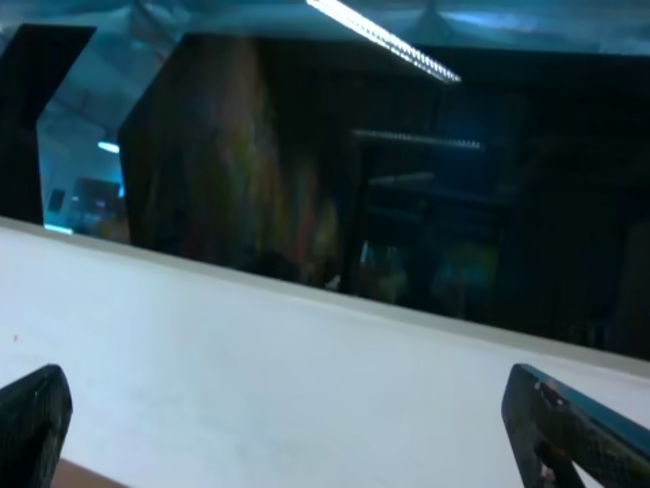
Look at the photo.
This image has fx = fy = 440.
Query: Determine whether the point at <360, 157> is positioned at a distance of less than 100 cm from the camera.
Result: yep
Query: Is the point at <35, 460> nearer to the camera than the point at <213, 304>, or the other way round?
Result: the point at <35, 460>
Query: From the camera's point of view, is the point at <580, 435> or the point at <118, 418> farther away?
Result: the point at <118, 418>
